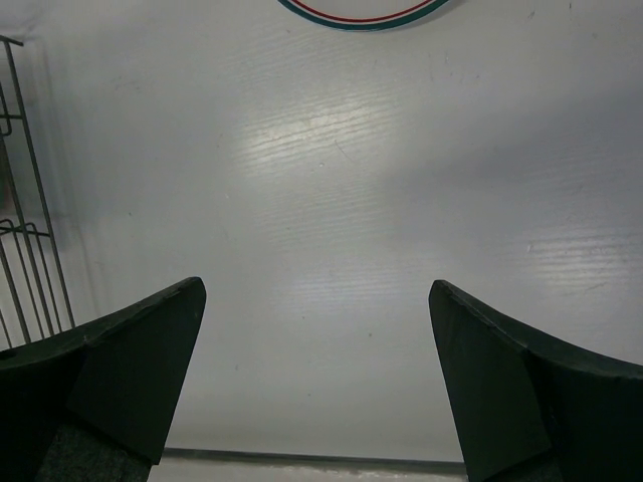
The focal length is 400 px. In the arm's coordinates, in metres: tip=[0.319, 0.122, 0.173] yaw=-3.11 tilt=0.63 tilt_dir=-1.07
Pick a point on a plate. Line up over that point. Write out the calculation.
Plate: pixel (354, 17)
Where the gripper would land: (390, 201)
Gap right in the image ≈ -0.028 m
Gap up in the image ≈ 0.122 m
Image right, in the arm's axes = (cos(yaw), sin(yaw)) = (cos(-3.11), sin(-3.11)) = (-1.000, -0.032)
Image up, in the arm's axes = (-sin(yaw), cos(yaw)) = (0.032, -1.000)
Move = gap right × image right + gap up × image up = -0.028 × (-1.000, -0.032) + 0.122 × (0.032, -1.000) = (0.032, -0.121) m
New position = tip + move = (0.319, 0.122) + (0.032, -0.121) = (0.351, 0.001) m
Distance to move = √(0.032² + (-0.121)²) = 0.125 m
Lined up already (within 0.02 m)? 0.125 ≥ 0.02, so no
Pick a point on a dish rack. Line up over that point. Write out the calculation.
Dish rack: pixel (34, 296)
Where the gripper would land: (390, 201)
Gap right in the image ≈ -0.393 m
Gap up in the image ≈ -0.135 m
Image right, in the arm's axes = (cos(yaw), sin(yaw)) = (cos(-3.11), sin(-3.11)) = (-1.000, -0.032)
Image up, in the arm's axes = (-sin(yaw), cos(yaw)) = (0.032, -1.000)
Move = gap right × image right + gap up × image up = -0.393 × (-1.000, -0.032) + (-0.135) × (0.032, -1.000) = (0.389, 0.148) m
New position = tip + move = (0.319, 0.122) + (0.389, 0.148) = (0.708, 0.270) m
Distance to move = √(0.389² + 0.148²) = 0.416 m
Lined up already (within 0.02 m)? 0.416 ≥ 0.02, so no
